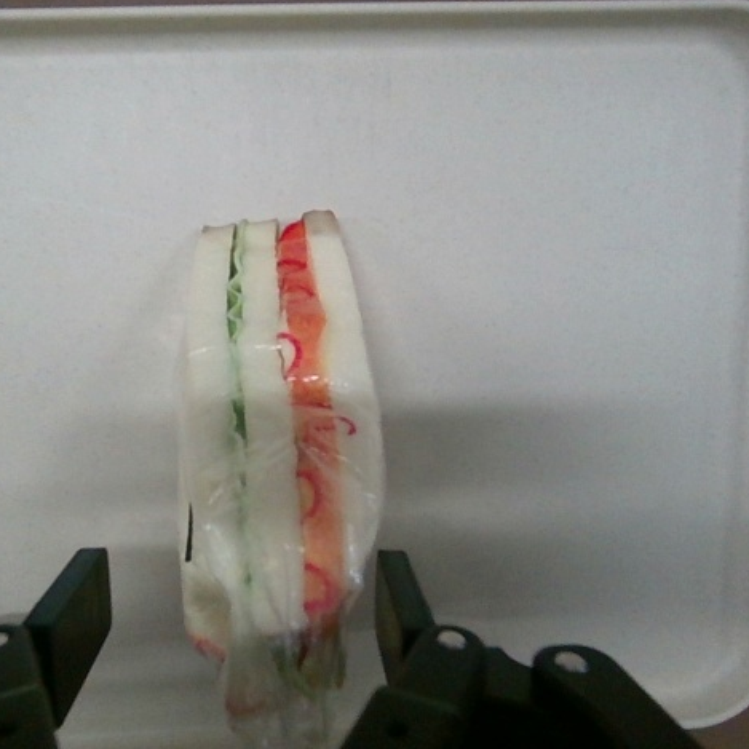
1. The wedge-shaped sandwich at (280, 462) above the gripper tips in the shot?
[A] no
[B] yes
[B]
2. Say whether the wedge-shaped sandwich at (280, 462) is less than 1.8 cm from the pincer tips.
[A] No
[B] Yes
[A]
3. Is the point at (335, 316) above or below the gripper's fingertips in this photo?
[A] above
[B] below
[A]
